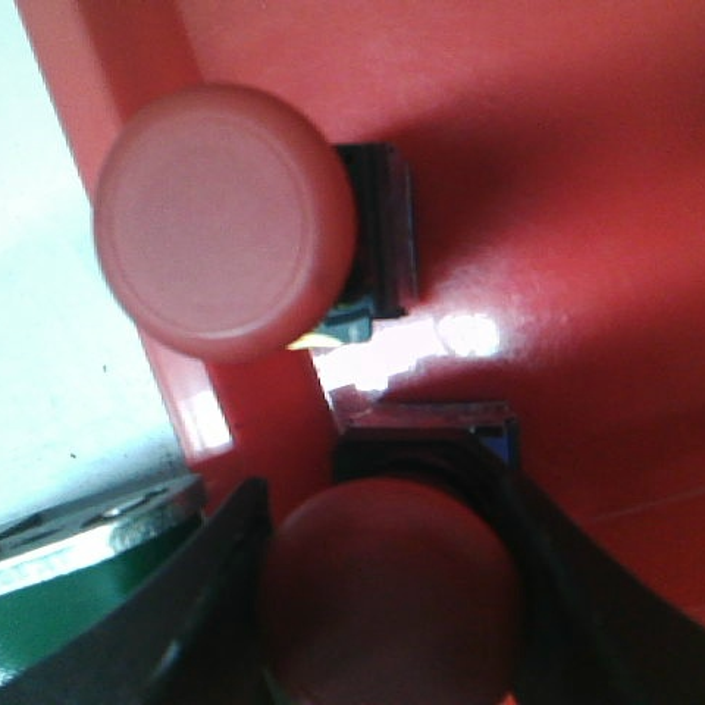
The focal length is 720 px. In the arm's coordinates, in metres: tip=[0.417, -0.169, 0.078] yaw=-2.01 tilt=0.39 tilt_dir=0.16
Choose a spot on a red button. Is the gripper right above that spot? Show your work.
Red button: pixel (394, 602)
Where the gripper would land: (399, 534)
Gap right in the image ≈ 0.006 m
Gap up in the image ≈ 0.002 m
Image right, in the arm's axes = (cos(yaw), sin(yaw)) = (cos(-2.01), sin(-2.01)) = (-0.425, -0.905)
Image up, in the arm's axes = (-sin(yaw), cos(yaw)) = (0.905, -0.425)
Move = gap right × image right + gap up × image up = 0.006 × (-0.425, -0.905) + 0.002 × (0.905, -0.425) = (-0.001, -0.006) m
Goal = tip + move = (0.417, -0.169) + (-0.001, -0.006) = (0.416, -0.175) m
Length of the move = √((-0.001)² + (-0.006)²) = 0.006 m
Lined up (within 0.02 m)? 0.006 < 0.02, so yes
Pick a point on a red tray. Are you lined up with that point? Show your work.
Red tray: pixel (620, 219)
Where the gripper would land: (399, 534)
Gap right in the image ≈ 0.038 m
Gap up in the image ≈ 0.055 m
Image right, in the arm's axes = (cos(yaw), sin(yaw)) = (cos(-2.01), sin(-2.01)) = (-0.425, -0.905)
Image up, in the arm's axes = (-sin(yaw), cos(yaw)) = (0.905, -0.425)
Move = gap right × image right + gap up × image up = 0.038 × (-0.425, -0.905) + 0.055 × (0.905, -0.425) = (0.034, -0.058) m
Goal = tip + move = (0.417, -0.169) + (0.034, -0.058) = (0.451, -0.227) m
Length of the move = √(0.034² + (-0.058)²) = 0.067 m
Lined up (within 0.02 m)? 0.067 ≥ 0.02, so no
